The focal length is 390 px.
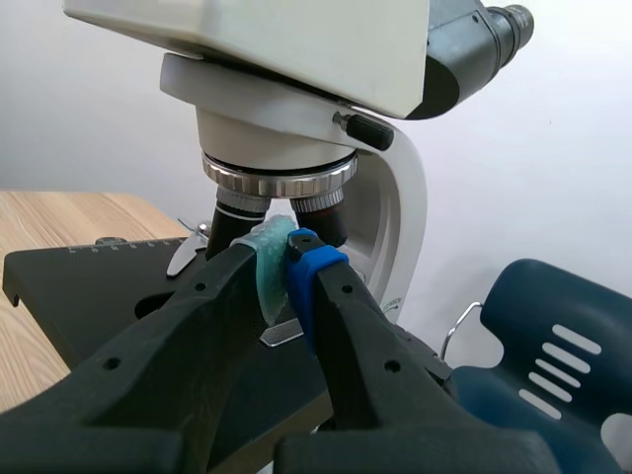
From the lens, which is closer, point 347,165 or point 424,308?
point 347,165

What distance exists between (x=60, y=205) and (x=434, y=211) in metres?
0.907

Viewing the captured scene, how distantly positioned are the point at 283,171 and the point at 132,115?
1.170 metres

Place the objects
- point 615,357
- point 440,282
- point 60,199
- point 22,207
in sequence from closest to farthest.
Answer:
point 22,207 → point 60,199 → point 615,357 → point 440,282

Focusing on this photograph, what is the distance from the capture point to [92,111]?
3.658ft

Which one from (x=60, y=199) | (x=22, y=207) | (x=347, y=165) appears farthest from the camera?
(x=60, y=199)

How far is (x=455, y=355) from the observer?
1.134m

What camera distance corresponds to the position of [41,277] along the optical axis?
154mm

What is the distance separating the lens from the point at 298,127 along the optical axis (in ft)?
0.428

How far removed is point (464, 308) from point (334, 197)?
107.5 centimetres

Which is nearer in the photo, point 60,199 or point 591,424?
point 60,199

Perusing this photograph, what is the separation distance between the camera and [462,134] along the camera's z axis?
41.95 inches

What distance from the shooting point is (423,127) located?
3.608ft

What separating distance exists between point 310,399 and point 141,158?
1227mm

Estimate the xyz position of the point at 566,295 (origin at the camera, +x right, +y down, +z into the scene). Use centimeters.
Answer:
(61.6, 15.4, 96.5)

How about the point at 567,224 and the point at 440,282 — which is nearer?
the point at 567,224

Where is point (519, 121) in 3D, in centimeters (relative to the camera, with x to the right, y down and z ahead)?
(52.2, -29.9, 101.1)

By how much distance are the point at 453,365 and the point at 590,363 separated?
34.9 cm

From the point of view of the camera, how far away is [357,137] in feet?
0.458

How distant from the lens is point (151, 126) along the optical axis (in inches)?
45.26

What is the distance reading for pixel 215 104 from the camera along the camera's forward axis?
0.412ft

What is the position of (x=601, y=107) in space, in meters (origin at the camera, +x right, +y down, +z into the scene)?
(0.688, -0.315, 0.938)

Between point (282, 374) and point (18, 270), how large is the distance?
116 mm
